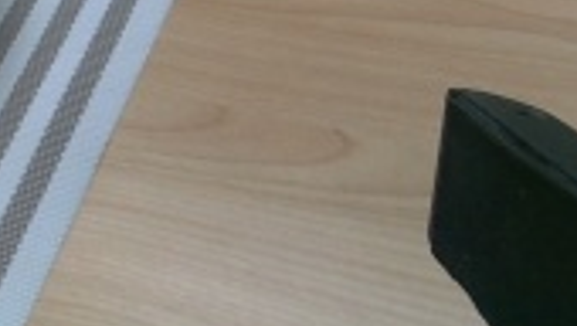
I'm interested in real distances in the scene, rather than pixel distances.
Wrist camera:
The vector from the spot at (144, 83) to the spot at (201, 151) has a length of 0.037 metres.
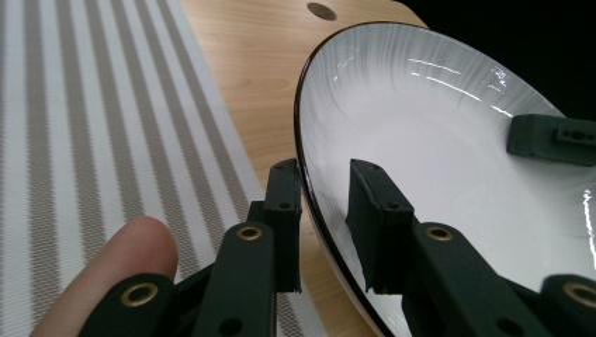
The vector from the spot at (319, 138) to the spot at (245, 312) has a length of 0.093 metres.
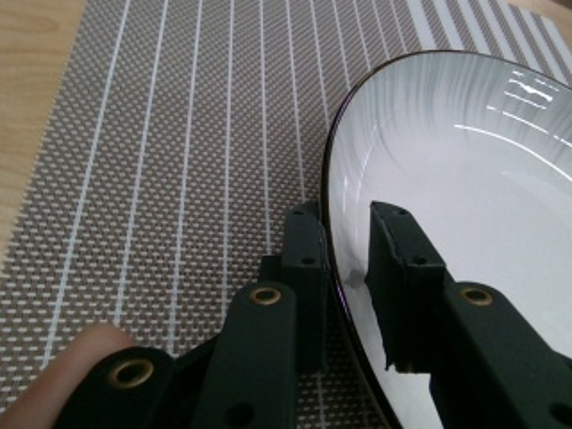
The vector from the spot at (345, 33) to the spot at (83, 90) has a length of 0.120 metres.
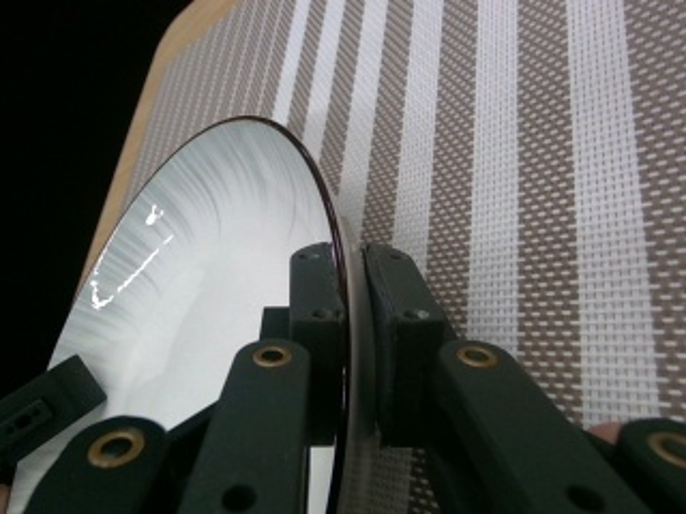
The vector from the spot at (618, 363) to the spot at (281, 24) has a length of 0.198 metres.
